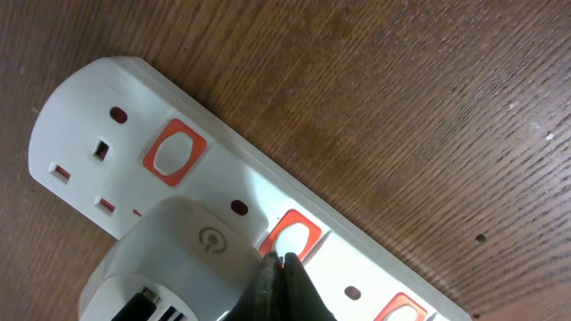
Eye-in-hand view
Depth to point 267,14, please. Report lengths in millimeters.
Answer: about 109 millimeters
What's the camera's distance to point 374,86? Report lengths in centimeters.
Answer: about 11.0 centimeters
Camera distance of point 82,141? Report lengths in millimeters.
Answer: about 113 millimeters
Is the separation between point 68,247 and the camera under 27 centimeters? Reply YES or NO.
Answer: YES
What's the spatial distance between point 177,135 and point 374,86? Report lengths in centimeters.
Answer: about 7.6 centimeters
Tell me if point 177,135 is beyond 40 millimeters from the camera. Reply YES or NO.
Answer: YES
